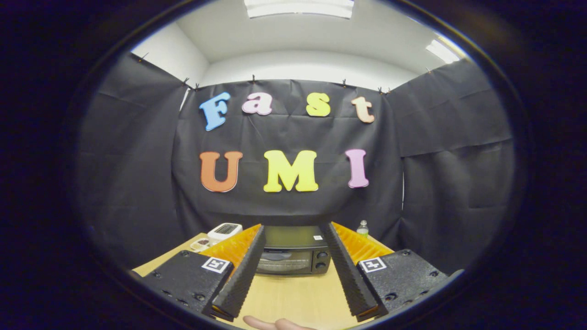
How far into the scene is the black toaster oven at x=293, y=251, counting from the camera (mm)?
about 424 mm

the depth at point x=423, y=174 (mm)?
about 802 mm

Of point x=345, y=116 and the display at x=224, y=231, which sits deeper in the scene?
point x=345, y=116

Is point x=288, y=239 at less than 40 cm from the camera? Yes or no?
no

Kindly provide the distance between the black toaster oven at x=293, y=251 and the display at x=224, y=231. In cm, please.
about 37.0 cm

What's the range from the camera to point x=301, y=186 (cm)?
about 96.2 cm

